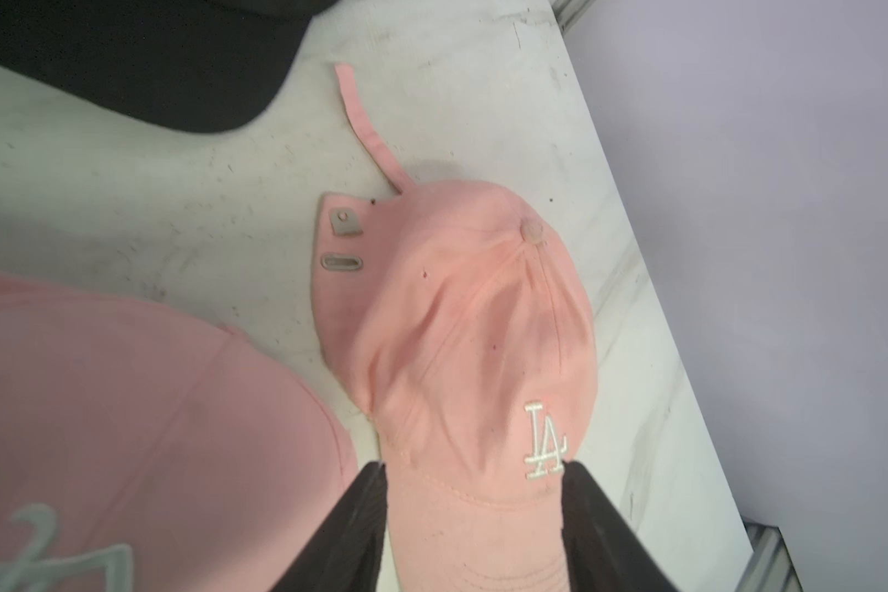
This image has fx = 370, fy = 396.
My fingers reach the black fabric at 184,63 once I move 6.5 inches to the left, 3.7 inches up and 6.8 inches forward.
Measured along the approach axis, the fingertips are short of the pink LA cap at 452,303 by 4.8 inches.
The planar move that aligns the end effector with the pink strap at 371,141 is 3.2 inches to the left and 1.7 inches up.
